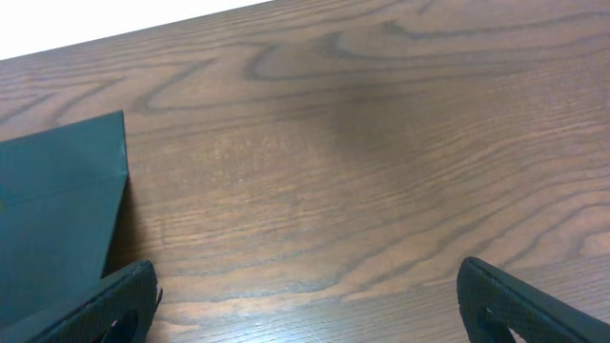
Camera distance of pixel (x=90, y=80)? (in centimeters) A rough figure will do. 37 cm from the camera.
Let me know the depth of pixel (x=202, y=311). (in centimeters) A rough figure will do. 30 cm from the camera.
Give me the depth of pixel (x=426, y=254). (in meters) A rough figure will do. Roughly 0.29 m.
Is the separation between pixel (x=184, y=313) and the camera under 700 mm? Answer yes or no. Yes.
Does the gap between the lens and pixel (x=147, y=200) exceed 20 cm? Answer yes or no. Yes.
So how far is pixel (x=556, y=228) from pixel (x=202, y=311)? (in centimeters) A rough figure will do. 35 cm
